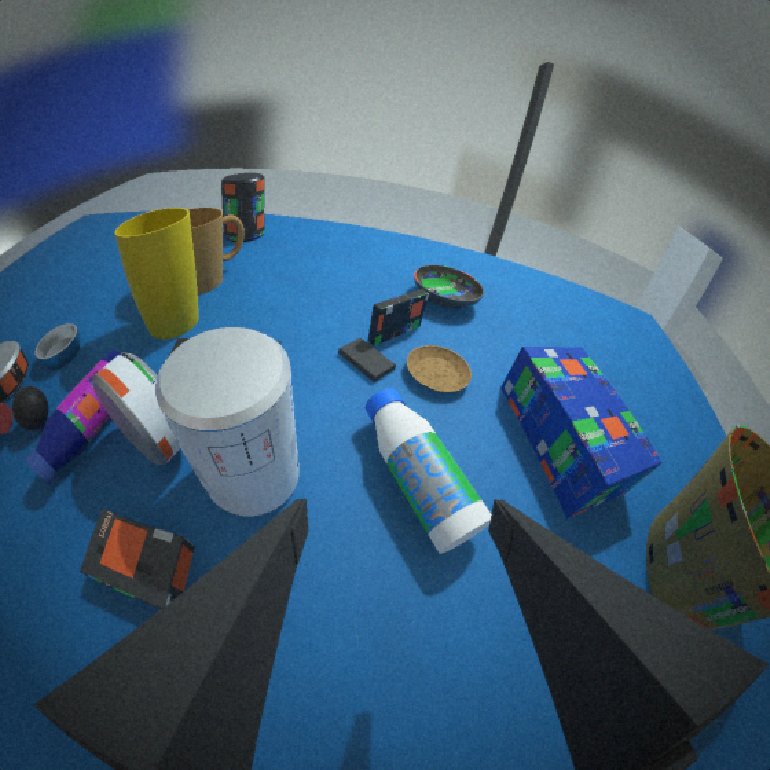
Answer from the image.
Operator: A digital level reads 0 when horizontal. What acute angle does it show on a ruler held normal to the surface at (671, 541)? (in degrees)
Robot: 9 degrees
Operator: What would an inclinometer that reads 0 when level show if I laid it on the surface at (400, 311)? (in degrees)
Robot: 89 degrees
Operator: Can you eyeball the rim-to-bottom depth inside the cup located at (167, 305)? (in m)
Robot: 0.125 meters
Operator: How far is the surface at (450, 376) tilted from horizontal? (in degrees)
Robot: 0 degrees
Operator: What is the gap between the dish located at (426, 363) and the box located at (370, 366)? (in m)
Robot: 0.011 meters
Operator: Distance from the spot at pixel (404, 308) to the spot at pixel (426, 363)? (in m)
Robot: 0.063 meters
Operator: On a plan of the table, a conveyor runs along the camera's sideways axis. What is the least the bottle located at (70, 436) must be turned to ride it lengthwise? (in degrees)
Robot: 75 degrees
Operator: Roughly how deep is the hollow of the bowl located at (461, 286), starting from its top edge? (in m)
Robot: 0.023 meters
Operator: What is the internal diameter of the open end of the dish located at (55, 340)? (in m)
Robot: 0.058 meters
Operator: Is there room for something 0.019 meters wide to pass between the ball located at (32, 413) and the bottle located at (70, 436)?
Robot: yes
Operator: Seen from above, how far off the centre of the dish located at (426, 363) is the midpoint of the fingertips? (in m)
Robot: 0.208 meters
